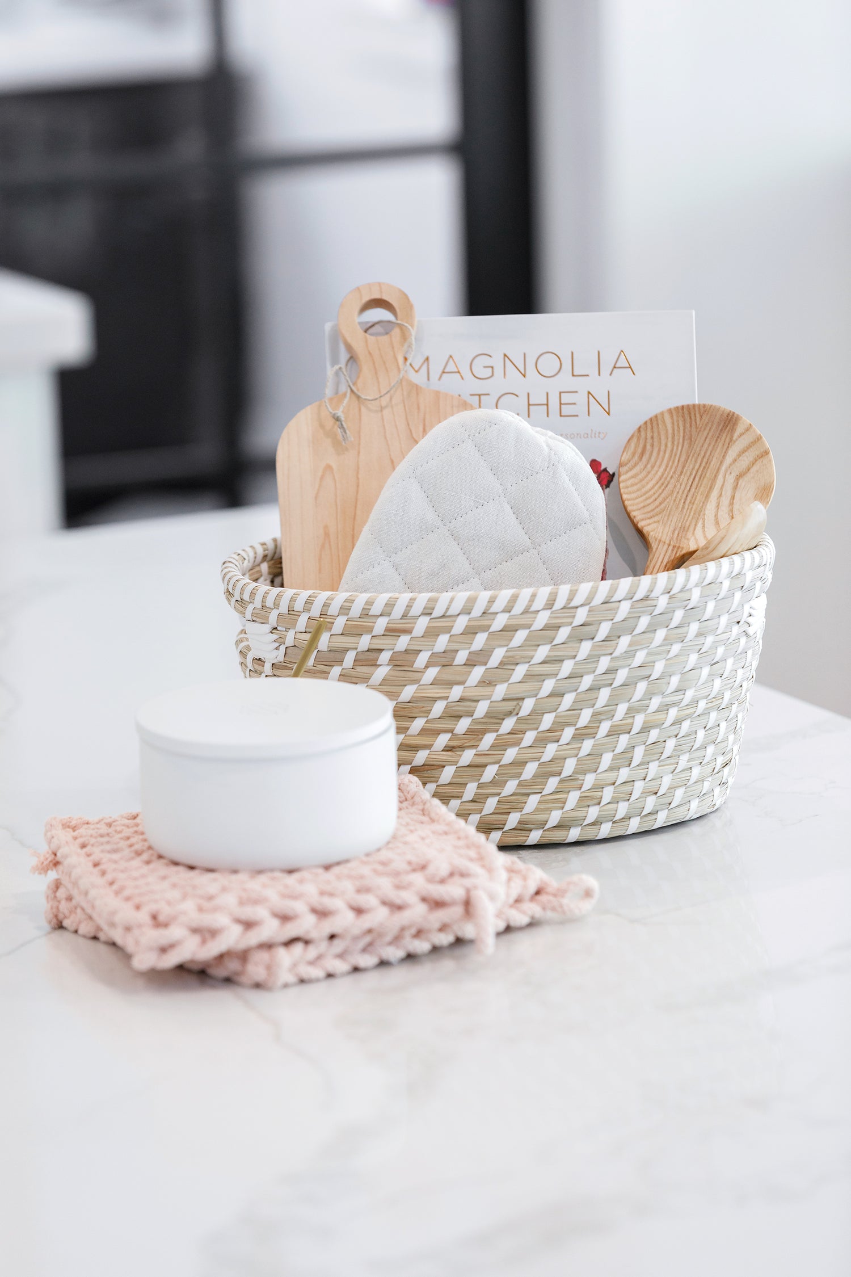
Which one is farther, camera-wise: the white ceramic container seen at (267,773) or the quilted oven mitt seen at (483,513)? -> the quilted oven mitt
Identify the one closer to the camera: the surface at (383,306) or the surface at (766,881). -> the surface at (766,881)
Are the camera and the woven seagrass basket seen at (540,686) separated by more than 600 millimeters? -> yes
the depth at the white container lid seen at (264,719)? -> 978 millimeters
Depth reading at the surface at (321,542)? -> 1206 millimeters
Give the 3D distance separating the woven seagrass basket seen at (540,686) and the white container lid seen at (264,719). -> 154 millimeters
